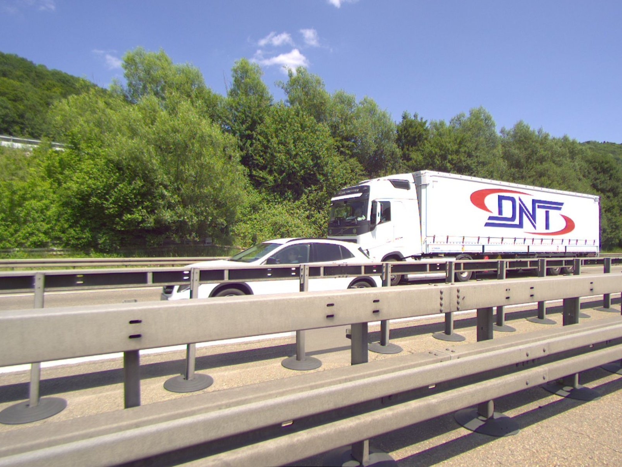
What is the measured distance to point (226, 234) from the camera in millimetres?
24767

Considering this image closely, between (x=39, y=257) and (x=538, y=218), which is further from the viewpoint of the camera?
(x=538, y=218)

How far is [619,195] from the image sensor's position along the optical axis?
5052 centimetres

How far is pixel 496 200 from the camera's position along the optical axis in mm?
16492

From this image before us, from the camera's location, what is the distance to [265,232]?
26197 millimetres

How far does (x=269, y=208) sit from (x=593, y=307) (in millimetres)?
22205

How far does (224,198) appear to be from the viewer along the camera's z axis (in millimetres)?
21786

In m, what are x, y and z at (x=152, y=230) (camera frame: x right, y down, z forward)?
(-9.09, -0.16, 22.00)

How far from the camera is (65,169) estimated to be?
20.4m

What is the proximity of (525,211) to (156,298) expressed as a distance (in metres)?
16.3

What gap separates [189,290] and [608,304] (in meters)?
9.33

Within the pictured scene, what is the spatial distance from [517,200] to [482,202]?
8.59 ft

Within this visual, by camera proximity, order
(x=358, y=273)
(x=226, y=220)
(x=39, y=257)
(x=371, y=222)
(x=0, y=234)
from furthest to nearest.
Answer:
1. (x=226, y=220)
2. (x=0, y=234)
3. (x=39, y=257)
4. (x=371, y=222)
5. (x=358, y=273)

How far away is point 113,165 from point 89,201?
224 cm

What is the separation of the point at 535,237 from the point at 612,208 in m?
42.7

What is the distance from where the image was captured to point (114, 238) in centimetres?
1991

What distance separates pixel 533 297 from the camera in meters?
3.15

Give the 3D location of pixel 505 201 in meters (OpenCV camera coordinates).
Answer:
(8.56, -1.33, 16.84)

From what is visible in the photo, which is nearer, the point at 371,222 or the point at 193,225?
the point at 371,222

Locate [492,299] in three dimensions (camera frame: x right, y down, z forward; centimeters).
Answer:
(137, 47, 288)

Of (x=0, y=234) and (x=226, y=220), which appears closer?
(x=0, y=234)

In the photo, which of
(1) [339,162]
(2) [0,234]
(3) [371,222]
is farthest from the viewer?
(1) [339,162]

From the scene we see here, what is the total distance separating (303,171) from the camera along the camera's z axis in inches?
1196
